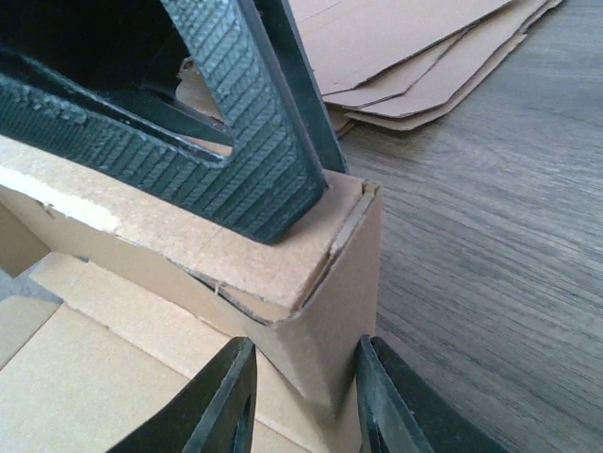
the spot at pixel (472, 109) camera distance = 28.6 centimetres
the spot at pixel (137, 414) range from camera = 18.4 centimetres
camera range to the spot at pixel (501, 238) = 20.4 centimetres
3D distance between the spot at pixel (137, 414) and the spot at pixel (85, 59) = 16.5 centimetres
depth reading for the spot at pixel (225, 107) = 5.4 centimetres
